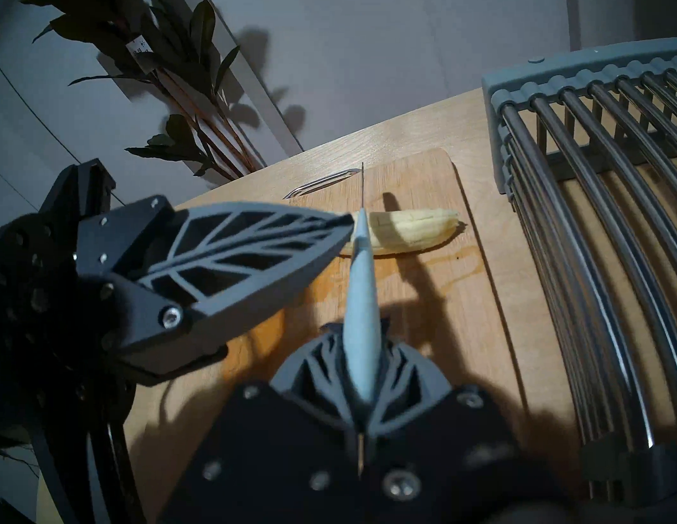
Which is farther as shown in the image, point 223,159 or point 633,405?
point 223,159

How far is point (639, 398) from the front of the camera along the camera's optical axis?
0.212 feet

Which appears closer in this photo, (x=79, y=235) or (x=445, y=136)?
(x=79, y=235)

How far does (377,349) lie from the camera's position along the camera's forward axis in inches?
3.87

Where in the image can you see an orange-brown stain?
(310, 293)

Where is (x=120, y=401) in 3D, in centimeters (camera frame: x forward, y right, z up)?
(10.4, -7.9, -5.1)

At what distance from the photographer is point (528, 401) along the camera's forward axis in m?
0.14

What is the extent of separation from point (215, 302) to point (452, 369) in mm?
120

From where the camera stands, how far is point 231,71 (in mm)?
1166

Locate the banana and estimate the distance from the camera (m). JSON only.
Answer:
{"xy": [411, 228], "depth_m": 0.194}

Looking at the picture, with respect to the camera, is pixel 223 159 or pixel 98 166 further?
pixel 223 159

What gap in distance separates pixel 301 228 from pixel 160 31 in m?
1.32

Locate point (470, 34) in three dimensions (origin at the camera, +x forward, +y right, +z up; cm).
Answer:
(100.0, 48.3, 84.7)

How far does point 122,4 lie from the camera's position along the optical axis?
0.83 meters

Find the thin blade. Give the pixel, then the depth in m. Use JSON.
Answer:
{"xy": [362, 191], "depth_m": 0.272}

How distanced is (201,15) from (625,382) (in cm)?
133.9

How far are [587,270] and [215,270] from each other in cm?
12.2

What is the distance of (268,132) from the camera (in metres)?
1.37

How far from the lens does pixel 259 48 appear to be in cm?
124.9

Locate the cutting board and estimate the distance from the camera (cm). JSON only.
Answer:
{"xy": [402, 284], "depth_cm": 19.8}

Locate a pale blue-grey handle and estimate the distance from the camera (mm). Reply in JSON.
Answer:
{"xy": [361, 297], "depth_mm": 111}

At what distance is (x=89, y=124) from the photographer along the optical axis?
58.96 inches
